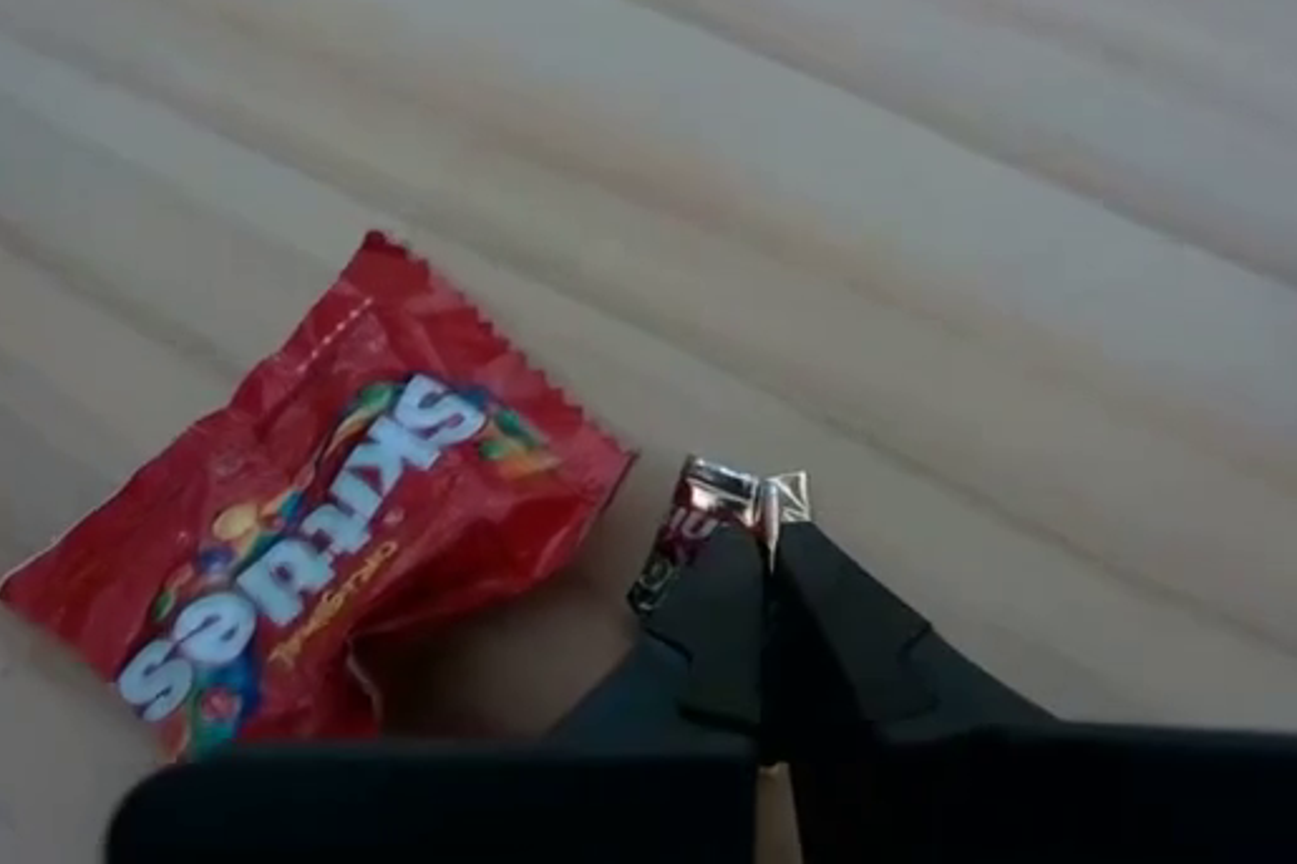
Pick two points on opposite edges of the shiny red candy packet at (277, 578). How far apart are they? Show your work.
Actual size ≈ 6.8 cm
Edge pixels: (137, 710), (517, 353)
Size in pixels = √((517 - 137)² + (710 - 353)²) = 521 px
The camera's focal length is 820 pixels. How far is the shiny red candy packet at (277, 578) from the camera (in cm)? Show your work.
Distance from the camera = focal length × actual size / size in pixels = 820 × 6.8 / 521 = 10.7 cm
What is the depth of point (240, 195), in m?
0.142
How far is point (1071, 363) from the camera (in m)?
0.126
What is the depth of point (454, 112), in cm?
14.4
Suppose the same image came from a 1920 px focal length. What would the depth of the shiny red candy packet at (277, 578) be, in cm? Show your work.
Distance from the camera = focal length × actual size / size in pixels = 1920 × 6.8 / 521 = 25.1 cm
